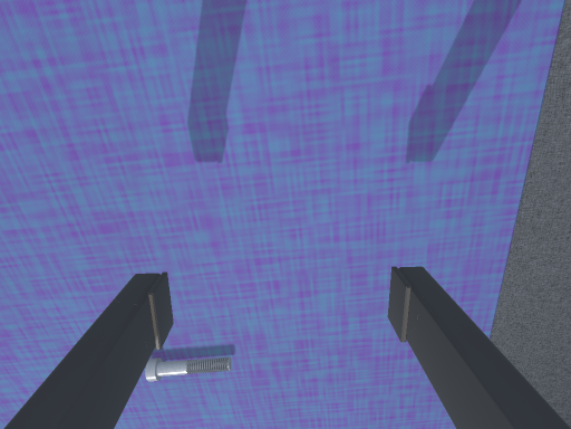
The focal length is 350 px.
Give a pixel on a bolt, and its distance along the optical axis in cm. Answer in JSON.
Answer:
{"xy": [184, 366], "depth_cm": 20.4}

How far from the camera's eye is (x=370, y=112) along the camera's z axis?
5.73 inches

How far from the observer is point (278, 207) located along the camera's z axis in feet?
0.54

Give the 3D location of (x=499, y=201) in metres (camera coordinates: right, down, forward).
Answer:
(0.100, -0.006, 0.165)

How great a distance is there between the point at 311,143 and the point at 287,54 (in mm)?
37

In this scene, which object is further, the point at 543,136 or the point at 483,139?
the point at 543,136

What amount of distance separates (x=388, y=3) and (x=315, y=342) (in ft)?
0.56

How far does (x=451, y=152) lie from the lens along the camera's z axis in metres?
0.15

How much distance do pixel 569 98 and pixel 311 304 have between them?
3.615 feet

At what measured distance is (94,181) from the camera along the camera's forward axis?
0.521 ft

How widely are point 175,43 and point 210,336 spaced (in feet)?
0.50

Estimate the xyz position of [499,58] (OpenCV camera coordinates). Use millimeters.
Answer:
(83, -60, 136)

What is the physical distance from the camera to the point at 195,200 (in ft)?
0.54

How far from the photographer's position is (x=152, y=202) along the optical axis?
16.4 centimetres

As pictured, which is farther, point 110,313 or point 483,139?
point 483,139

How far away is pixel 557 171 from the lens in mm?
1028

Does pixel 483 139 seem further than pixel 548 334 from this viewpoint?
No

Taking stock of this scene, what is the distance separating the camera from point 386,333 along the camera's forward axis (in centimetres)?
20.4
